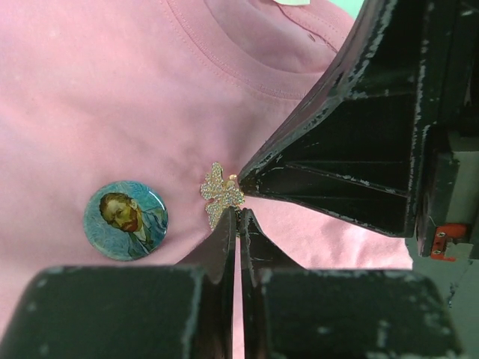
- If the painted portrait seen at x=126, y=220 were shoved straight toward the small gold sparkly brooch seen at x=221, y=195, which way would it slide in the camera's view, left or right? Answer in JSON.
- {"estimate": "right"}
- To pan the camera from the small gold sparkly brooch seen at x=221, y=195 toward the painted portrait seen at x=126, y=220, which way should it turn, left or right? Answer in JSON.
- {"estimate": "left"}
